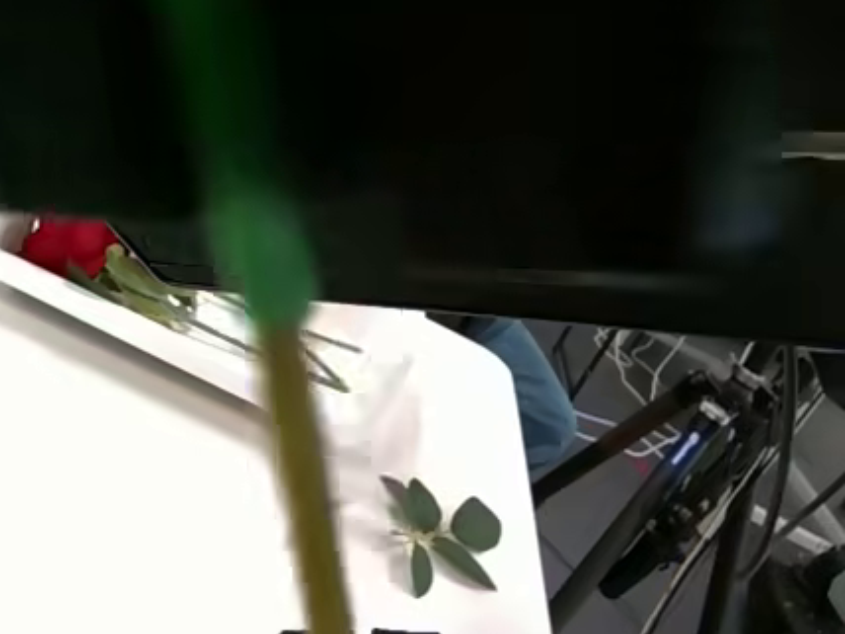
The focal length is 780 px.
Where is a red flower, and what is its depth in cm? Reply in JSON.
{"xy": [54, 241], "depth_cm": 62.7}
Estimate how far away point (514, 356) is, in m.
1.630
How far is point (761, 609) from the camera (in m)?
2.156
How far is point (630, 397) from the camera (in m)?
3.576
